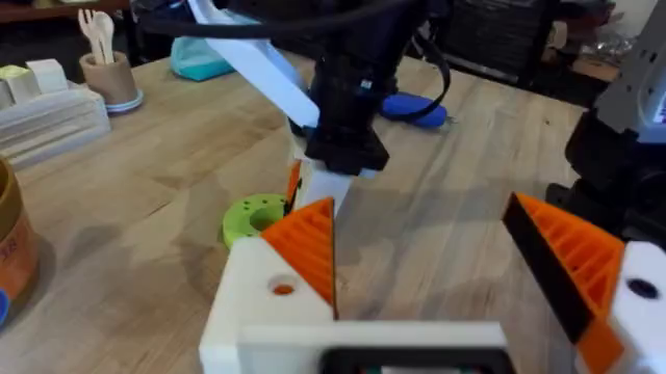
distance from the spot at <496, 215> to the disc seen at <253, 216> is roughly 11.7 inches
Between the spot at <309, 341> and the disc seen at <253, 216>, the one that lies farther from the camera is the disc seen at <253, 216>.
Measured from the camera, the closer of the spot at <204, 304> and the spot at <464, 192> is the spot at <204, 304>.
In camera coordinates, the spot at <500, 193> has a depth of 20.1 inches.
